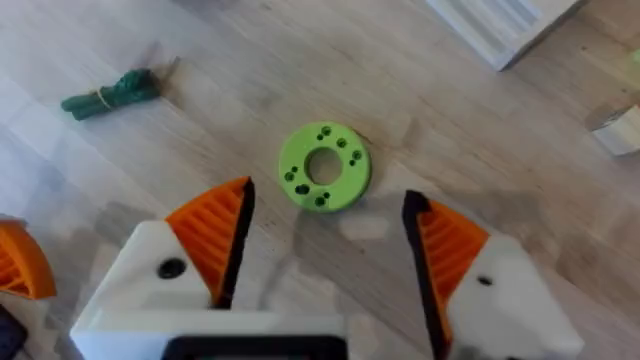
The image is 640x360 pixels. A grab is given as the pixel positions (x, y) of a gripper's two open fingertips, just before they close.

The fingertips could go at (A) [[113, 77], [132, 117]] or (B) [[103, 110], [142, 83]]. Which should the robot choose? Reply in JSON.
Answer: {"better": "A", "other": "too_narrow"}

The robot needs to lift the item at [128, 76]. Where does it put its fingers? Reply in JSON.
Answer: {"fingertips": [[110, 82], [121, 116]]}

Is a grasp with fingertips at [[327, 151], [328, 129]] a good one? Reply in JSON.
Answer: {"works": false, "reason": "too_narrow"}

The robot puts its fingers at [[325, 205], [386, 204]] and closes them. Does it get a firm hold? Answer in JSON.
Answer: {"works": false, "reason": "finger_hits_object"}

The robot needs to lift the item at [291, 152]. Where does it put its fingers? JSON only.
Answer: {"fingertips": [[295, 115], [330, 172]]}

